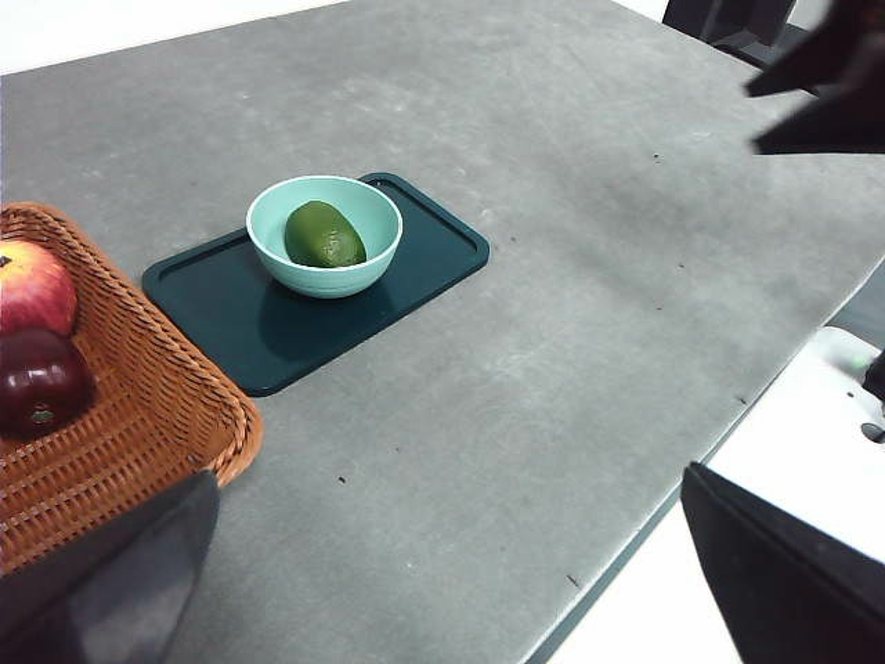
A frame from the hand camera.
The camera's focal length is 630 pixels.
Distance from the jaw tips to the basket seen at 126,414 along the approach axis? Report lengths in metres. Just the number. 0.268
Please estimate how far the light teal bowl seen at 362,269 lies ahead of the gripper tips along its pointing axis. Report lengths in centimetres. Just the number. 37.0
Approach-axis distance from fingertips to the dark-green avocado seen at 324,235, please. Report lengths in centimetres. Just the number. 39.5
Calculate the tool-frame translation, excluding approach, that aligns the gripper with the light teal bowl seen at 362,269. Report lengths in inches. left: 2.8; down: 2.1
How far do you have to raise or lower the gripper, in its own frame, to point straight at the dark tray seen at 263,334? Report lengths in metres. down: 0.101
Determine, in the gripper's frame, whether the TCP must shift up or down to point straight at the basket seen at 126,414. down
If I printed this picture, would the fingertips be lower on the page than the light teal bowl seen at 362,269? yes
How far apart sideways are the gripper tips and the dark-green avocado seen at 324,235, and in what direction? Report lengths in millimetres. left: 105
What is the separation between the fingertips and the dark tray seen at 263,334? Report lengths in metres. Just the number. 0.395
